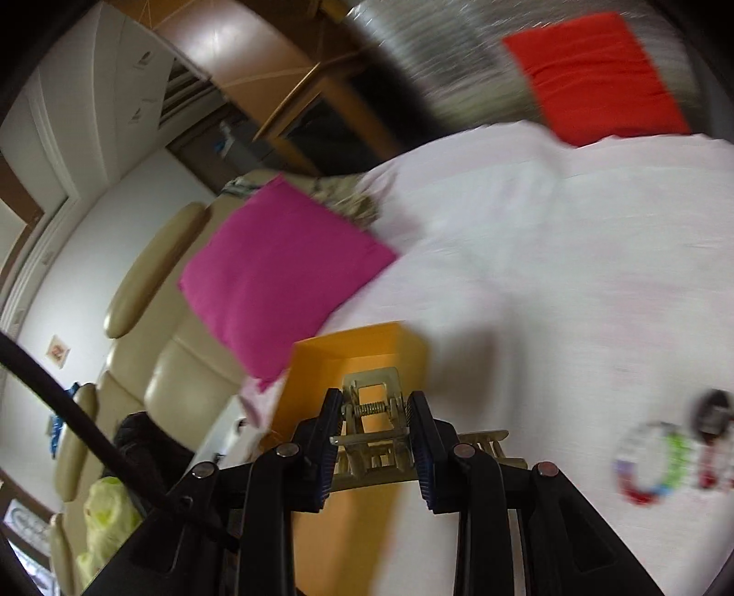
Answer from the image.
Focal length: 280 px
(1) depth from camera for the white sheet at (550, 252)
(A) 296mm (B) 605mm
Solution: A
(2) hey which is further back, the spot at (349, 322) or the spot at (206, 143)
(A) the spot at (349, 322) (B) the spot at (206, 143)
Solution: B
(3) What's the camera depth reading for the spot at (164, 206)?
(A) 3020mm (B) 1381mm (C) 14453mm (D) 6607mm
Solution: A
